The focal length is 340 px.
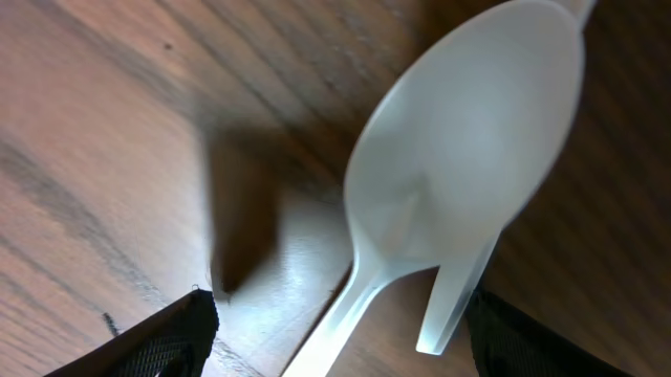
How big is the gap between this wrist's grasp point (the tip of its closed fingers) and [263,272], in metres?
0.02

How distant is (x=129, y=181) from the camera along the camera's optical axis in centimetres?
9.0

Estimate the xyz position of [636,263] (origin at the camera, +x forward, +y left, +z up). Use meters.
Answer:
(0.089, -0.079, -0.020)

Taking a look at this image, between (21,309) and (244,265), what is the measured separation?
7.7 centimetres

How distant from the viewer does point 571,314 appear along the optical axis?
9.6 cm

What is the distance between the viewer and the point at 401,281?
95mm

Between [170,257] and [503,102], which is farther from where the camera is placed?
[170,257]

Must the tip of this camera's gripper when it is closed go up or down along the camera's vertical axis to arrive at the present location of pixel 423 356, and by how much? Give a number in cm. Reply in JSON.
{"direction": "down", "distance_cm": 1.8}

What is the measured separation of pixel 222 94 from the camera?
0.08m

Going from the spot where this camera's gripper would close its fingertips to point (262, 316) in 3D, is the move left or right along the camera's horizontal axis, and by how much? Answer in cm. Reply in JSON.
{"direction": "left", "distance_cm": 2.2}

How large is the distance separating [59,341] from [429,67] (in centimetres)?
14.1

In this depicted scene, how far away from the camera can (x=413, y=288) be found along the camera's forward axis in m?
0.10

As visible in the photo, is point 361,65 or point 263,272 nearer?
point 361,65

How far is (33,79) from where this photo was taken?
8.2 cm

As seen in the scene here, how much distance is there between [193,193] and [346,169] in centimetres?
4.1

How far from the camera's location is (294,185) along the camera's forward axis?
0.288 ft

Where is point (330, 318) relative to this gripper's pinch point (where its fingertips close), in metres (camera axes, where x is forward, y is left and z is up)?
(0.005, 0.001, -0.005)

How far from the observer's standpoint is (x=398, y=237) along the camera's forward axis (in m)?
0.09

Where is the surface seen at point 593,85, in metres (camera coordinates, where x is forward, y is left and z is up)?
(0.075, -0.057, 0.023)

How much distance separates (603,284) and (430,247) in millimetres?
50

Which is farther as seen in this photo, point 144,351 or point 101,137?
point 101,137

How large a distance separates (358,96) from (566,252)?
0.07 metres

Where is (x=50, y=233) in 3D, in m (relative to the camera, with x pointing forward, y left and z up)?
(0.097, 0.083, -0.013)

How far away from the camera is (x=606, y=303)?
94 mm

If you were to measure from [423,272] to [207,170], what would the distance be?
0.06 meters
